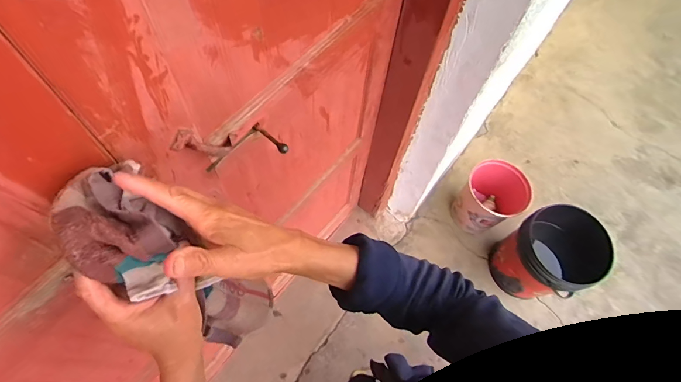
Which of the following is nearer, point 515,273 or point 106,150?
point 106,150

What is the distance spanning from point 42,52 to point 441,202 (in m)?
1.653

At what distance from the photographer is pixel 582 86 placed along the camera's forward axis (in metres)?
2.348

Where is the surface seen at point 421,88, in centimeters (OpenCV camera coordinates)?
(21.6, -27.4, 99.1)

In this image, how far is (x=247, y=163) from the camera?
69.5 cm

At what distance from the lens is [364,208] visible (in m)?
1.647

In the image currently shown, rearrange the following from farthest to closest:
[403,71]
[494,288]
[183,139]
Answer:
[494,288] → [403,71] → [183,139]

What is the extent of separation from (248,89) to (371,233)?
1.188m

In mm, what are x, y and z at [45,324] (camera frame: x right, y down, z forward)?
(-368, 166, 463)

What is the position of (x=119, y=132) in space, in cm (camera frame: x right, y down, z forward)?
(-23.5, -6.2, 39.5)

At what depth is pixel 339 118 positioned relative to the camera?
0.926m

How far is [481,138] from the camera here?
192.8cm

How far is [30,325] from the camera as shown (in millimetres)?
444

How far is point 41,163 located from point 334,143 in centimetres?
71.4

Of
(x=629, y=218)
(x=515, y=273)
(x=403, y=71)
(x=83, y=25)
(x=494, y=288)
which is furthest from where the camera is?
(x=629, y=218)

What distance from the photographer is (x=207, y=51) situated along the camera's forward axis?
450mm

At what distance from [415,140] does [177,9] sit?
917mm

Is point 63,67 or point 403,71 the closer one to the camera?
point 63,67

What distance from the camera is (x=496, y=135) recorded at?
6.574 feet

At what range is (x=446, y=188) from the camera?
1.809 meters

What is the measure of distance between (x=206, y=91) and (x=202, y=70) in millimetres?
32

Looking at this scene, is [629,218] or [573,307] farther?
[629,218]

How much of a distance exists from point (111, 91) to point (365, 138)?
87.8cm
